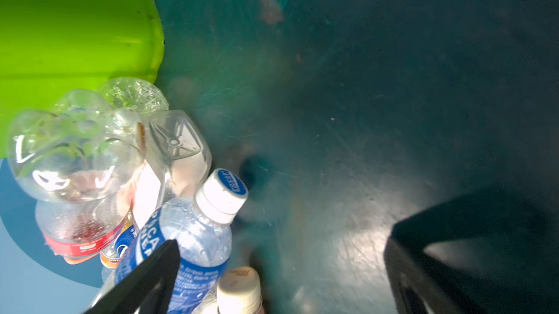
If the robot picked up the bin at (55, 21), it would carry it to the white-cap bottle at (198, 232) by moving it to the right in the frame.
In this shot, the vertical image direction of the bin at (55, 21) with respect to the white-cap bottle at (198, 232) is up.
